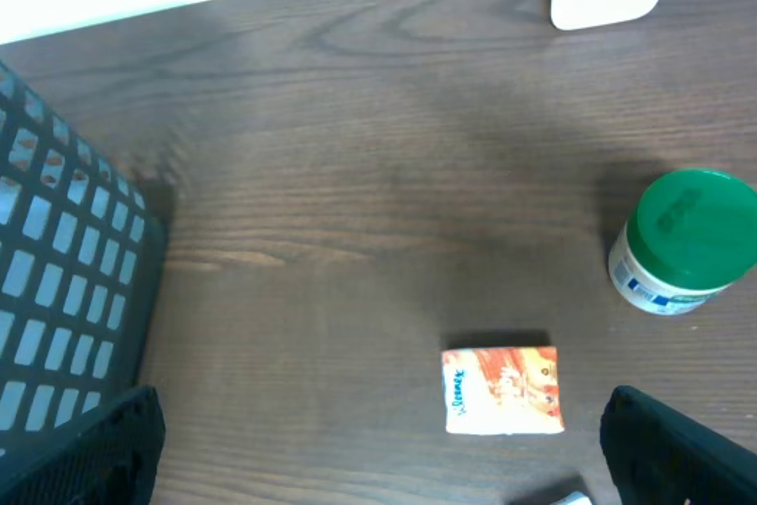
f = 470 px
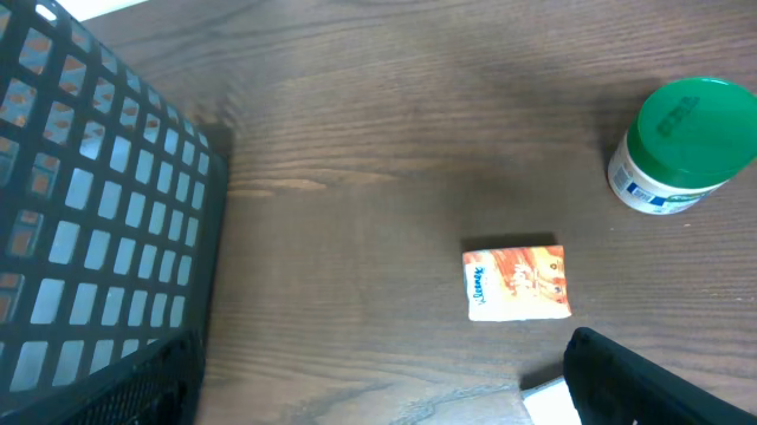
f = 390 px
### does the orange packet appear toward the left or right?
Right

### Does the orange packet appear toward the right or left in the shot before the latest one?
Right

